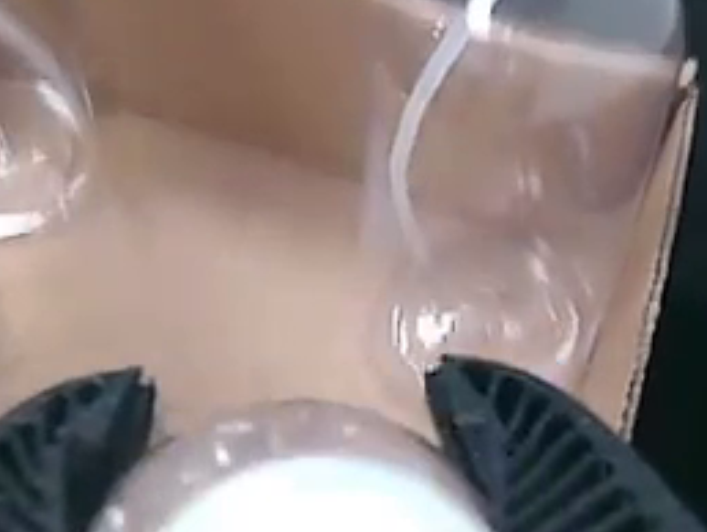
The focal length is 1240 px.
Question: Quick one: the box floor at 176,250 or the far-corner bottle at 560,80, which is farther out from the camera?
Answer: That would be the box floor.

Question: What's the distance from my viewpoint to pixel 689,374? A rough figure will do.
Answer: The camera is 0.22 meters from pixel 689,374.

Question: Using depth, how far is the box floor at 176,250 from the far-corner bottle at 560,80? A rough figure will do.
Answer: Looks like 0.10 meters.

